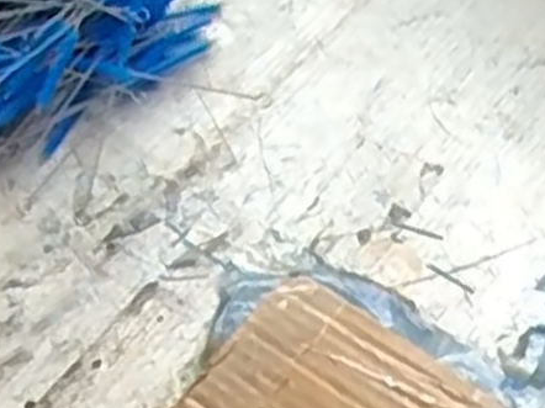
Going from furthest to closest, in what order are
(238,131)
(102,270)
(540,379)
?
(238,131) → (102,270) → (540,379)

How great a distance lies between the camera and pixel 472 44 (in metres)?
0.533

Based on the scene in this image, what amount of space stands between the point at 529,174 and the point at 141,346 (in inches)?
8.14

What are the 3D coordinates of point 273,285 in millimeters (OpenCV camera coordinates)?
(0, 37, 437)

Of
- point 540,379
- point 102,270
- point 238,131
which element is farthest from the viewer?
point 238,131

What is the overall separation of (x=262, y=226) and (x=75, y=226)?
0.089m

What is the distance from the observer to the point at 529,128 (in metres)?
0.495

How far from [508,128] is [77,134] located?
221 mm

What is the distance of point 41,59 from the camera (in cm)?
48.7

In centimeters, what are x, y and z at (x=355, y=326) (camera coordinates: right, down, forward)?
(3.6, 5.3, 42.1)

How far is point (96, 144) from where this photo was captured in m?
0.495

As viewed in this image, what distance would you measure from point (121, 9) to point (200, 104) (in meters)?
0.062

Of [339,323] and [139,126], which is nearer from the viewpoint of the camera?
[339,323]

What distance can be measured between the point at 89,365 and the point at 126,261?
5.5cm

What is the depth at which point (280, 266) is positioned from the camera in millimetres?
446

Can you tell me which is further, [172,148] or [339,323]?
[172,148]

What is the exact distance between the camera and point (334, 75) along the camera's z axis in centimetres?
52.3

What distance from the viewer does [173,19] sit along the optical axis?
0.533 metres

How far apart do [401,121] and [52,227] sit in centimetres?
18.2

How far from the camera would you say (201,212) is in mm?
468

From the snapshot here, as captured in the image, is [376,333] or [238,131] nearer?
[376,333]

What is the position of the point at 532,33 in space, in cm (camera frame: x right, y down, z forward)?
(14.5, -9.5, 53.5)

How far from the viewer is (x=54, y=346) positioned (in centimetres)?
42.9
